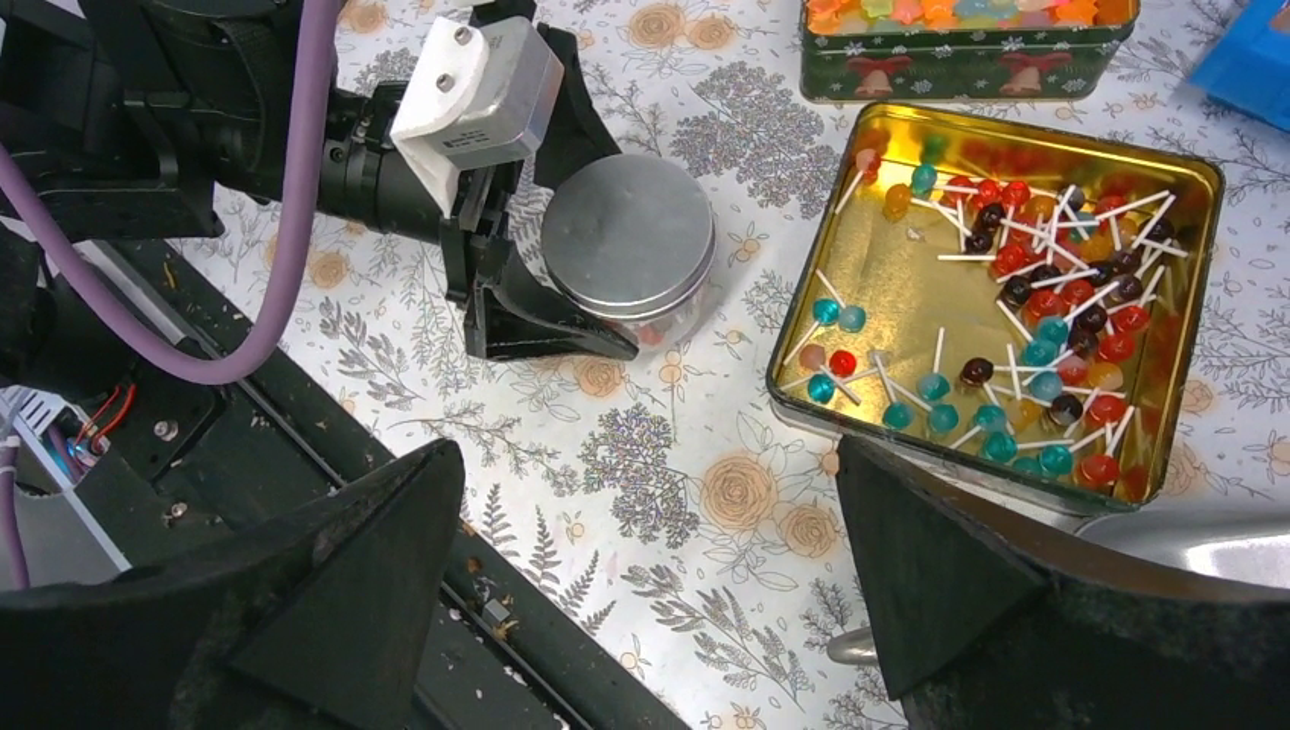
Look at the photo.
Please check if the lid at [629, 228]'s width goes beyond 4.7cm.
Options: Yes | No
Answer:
Yes
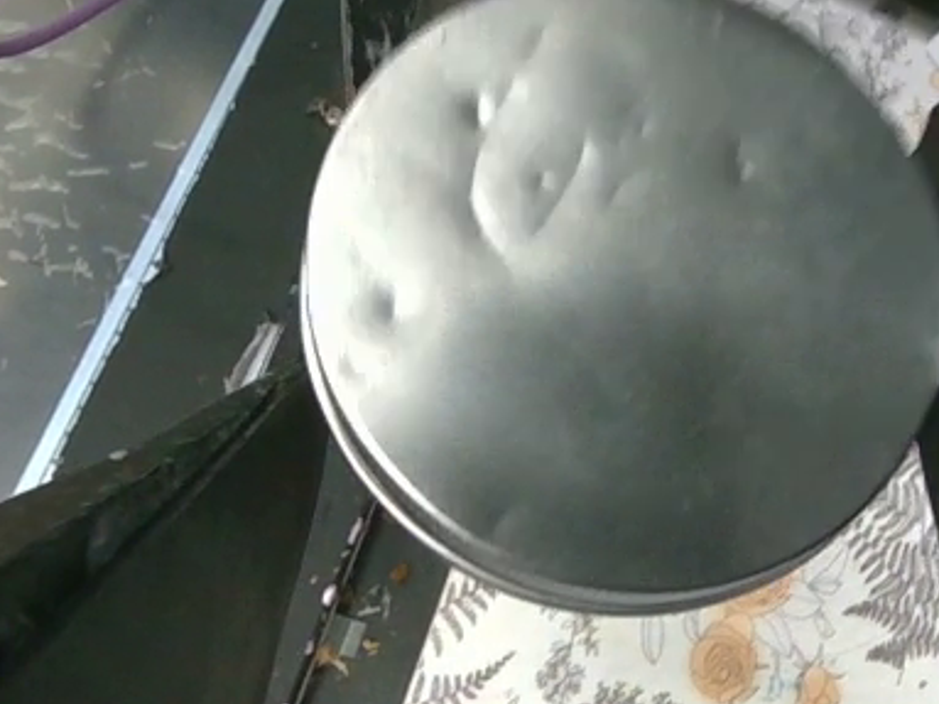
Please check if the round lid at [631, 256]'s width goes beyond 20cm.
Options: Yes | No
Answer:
No
